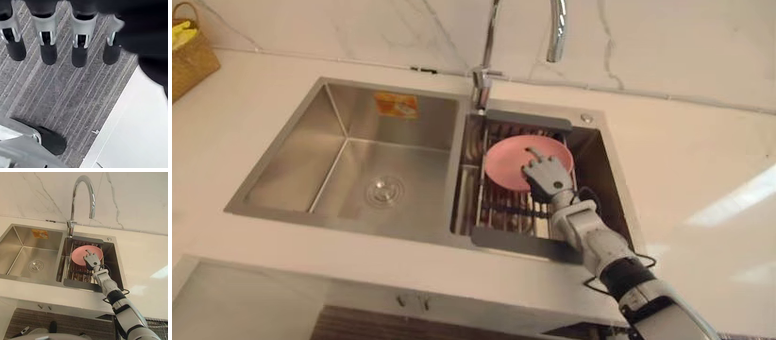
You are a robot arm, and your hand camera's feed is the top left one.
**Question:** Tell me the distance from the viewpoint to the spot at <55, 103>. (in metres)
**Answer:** It's roughly 0.601 m from the lens.

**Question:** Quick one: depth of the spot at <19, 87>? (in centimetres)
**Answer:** I'd estimate 58.1 cm.

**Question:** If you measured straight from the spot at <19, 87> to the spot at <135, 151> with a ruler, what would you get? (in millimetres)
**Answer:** Straight line: 355 mm.

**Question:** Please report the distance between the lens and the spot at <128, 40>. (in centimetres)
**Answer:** Looks like 6.8 cm.

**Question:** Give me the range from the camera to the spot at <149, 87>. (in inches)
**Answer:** I'd say 20.3 in.

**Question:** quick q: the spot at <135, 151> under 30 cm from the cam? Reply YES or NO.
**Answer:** NO

